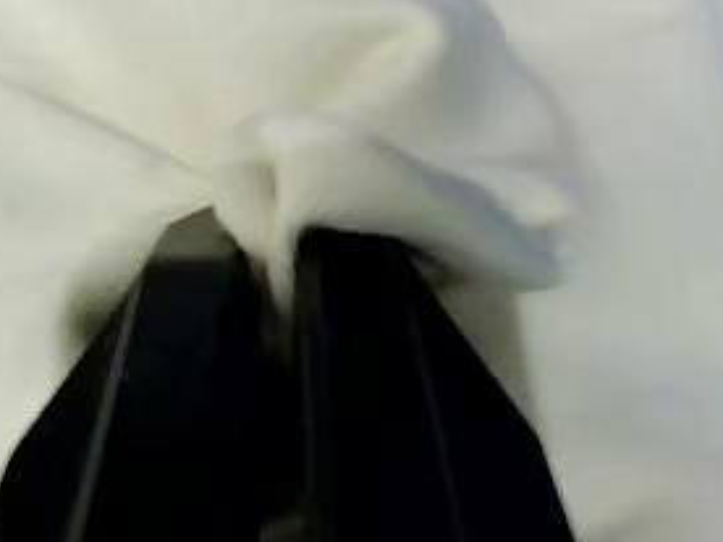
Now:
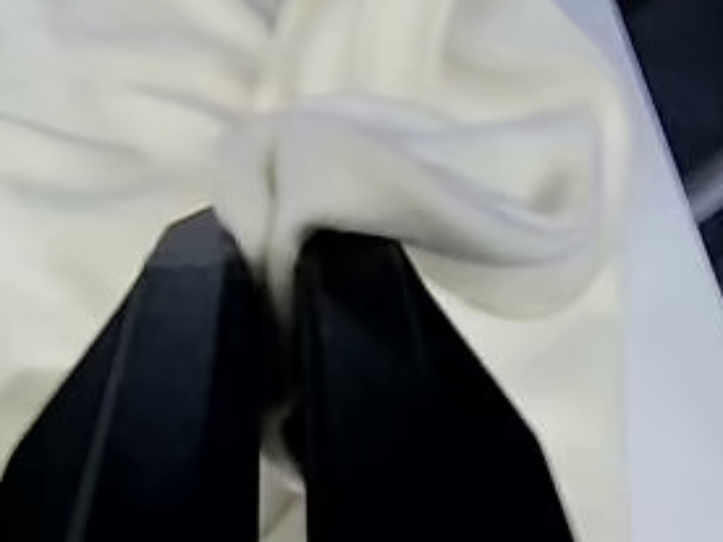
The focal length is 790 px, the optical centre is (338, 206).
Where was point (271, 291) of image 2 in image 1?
on the gripper
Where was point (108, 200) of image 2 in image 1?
out of view
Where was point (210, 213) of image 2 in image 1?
on the gripper
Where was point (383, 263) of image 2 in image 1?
on the gripper
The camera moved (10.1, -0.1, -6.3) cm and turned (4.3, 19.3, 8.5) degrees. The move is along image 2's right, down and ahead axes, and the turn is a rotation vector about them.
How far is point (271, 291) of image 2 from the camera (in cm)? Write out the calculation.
Match in image 1: it moves with the camera, so can't triangulate
Depth ≈ 7.6 cm
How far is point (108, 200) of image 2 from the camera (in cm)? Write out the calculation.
Match in image 1: out of view, so can't triangulate
Depth ≈ 21.3 cm
